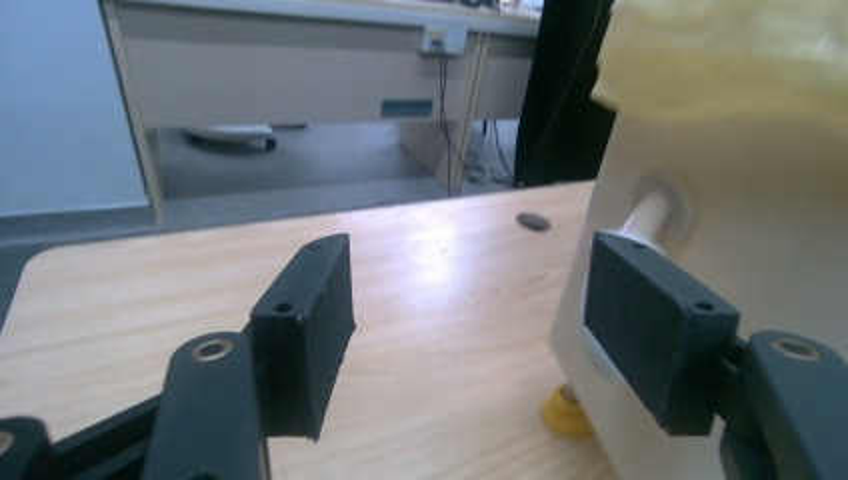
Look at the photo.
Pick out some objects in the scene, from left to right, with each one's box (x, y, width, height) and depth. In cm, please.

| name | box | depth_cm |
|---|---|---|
| grey office desk | [102, 0, 436, 218] | 124.2 |
| white power outlet box | [420, 26, 48, 30] | 153.2 |
| black curtain | [514, 0, 100, 186] | 155.0 |
| yellow rubber foot | [542, 384, 52, 54] | 32.3 |

